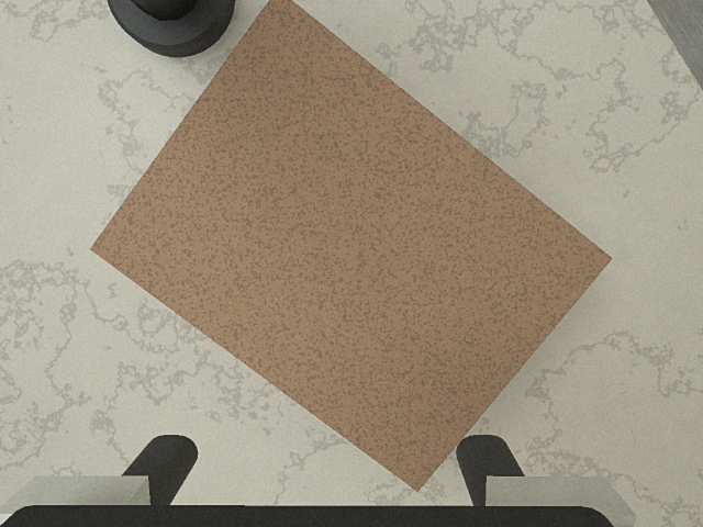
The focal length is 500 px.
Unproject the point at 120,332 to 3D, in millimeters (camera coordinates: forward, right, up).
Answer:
(404, -186, -55)

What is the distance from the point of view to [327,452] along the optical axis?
0.415m

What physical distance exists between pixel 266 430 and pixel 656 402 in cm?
32.0

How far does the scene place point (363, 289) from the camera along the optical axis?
309 millimetres

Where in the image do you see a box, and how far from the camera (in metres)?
[348,245], 0.306 metres

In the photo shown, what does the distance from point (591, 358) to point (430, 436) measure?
0.563 ft

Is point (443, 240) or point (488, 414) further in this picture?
point (488, 414)

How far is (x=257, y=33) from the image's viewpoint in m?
0.293

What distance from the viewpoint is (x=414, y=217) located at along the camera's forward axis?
0.305m

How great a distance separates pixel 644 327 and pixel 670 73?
0.650 feet

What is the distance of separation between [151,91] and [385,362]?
270mm

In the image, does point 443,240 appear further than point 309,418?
No

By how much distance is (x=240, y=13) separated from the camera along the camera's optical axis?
378 millimetres

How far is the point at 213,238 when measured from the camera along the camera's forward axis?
0.306m

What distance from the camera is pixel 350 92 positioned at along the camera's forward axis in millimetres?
297

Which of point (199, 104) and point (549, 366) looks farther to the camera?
point (549, 366)

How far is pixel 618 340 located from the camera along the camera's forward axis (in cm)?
40.5

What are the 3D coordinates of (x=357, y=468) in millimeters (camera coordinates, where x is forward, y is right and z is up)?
(416, 5, -170)
